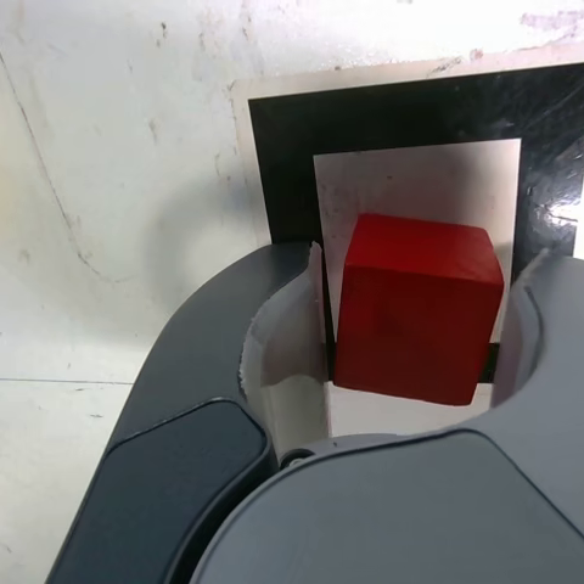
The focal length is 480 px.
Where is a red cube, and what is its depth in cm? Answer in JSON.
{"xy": [422, 280], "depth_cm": 11.9}
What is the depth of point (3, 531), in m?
0.292
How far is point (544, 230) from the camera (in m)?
0.147
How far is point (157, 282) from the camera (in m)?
0.182
